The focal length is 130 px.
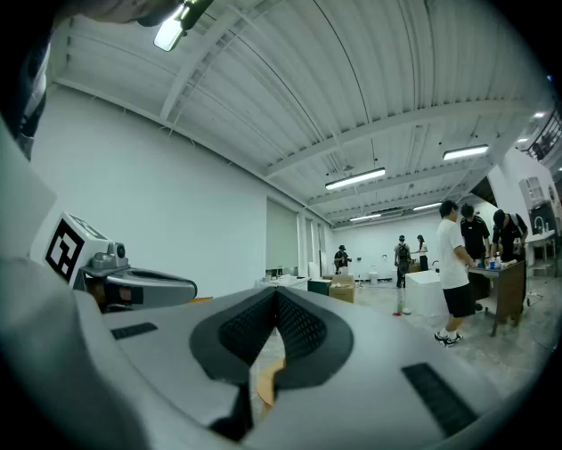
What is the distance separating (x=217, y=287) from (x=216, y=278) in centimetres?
12.4

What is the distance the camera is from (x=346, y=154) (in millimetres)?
2156

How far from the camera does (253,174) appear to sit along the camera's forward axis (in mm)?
2585

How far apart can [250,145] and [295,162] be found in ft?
2.620

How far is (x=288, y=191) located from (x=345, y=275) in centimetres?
272.6

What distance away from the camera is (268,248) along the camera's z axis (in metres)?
2.810

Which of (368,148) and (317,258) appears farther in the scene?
(317,258)

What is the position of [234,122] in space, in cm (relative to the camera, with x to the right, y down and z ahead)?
(-63.8, -143.3, 153.5)

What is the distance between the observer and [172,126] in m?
1.187

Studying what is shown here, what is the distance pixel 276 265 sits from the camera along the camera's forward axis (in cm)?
295.3

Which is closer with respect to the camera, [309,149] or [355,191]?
[309,149]

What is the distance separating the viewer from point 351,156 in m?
2.183

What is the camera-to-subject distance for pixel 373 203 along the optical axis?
4319 mm

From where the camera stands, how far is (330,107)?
4.375 feet

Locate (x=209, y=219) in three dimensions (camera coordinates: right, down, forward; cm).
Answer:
(-98.0, -7.2, 170.8)

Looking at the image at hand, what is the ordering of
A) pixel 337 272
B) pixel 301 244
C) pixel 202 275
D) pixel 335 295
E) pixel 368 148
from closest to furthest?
pixel 202 275, pixel 368 148, pixel 335 295, pixel 301 244, pixel 337 272

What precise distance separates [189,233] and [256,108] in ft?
5.896

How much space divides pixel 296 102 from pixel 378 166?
2207 mm

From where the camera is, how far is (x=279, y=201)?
332.7 cm

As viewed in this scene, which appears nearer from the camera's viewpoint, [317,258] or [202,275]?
[202,275]

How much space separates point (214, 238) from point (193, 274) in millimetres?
551

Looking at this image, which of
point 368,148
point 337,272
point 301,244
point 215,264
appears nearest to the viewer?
point 215,264

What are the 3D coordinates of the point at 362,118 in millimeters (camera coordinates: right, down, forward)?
(1145, -1483, 1411)
